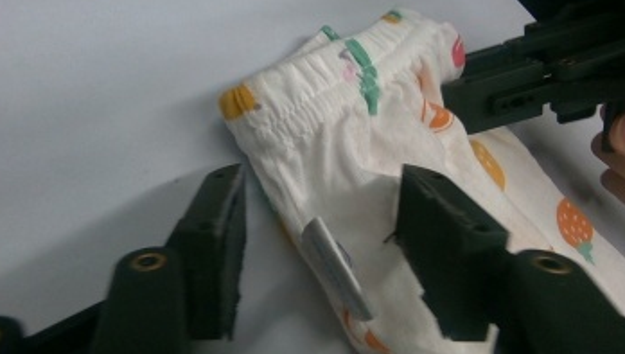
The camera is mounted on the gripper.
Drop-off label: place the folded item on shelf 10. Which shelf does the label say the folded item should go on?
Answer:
Shelf 10
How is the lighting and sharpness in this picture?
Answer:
Rather dim and slightly blurry
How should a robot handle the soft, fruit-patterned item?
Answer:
Pinch the fabric gently and lift it slowly so it doesn't stretch or snag.
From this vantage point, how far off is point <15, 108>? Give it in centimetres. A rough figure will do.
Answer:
About 10 centimeters
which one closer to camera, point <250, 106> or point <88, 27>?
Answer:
Point <250, 106>
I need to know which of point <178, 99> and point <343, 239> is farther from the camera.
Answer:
Point <178, 99>
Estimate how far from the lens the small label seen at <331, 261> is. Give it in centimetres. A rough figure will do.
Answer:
About 9 centimeters
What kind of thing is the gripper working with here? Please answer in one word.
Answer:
Clothing
